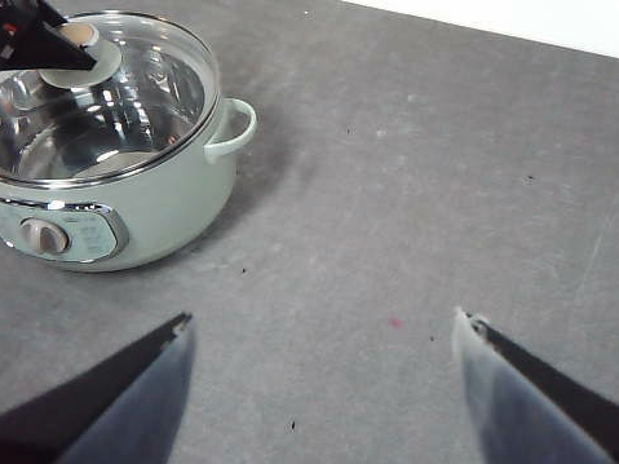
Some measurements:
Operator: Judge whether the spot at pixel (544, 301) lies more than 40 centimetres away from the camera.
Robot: yes
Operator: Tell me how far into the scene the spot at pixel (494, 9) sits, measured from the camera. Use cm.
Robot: 81.5 centimetres
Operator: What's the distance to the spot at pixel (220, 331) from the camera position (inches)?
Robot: 21.1 inches
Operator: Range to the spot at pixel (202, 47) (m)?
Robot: 0.568 metres
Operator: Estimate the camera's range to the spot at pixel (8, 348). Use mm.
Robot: 529 millimetres
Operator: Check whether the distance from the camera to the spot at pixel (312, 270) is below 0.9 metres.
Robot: yes
